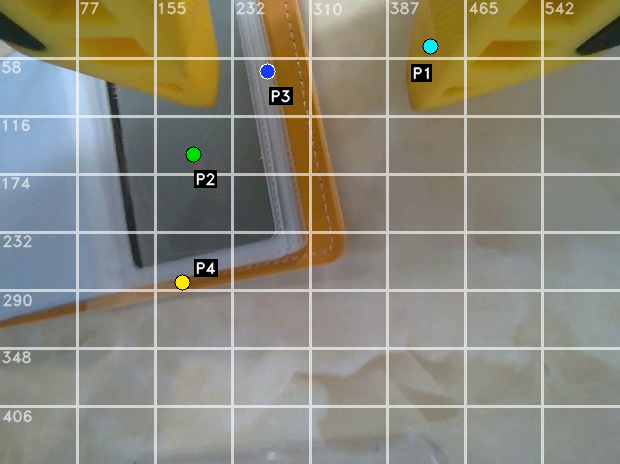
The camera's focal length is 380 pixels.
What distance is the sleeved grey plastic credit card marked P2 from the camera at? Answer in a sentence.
The photo places the sleeved grey plastic credit card marked P2 at a depth of 11.5 cm.
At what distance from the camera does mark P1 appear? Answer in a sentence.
The depth of mark P1 is 7.7 cm.
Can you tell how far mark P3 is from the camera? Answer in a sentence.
In camera coordinates, mark P3 has a depth of 11.0 cm.
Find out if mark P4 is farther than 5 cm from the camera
Yep
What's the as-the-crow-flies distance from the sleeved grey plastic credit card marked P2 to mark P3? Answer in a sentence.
The distance from the sleeved grey plastic credit card marked P2 to mark P3 is 3.3 cm.
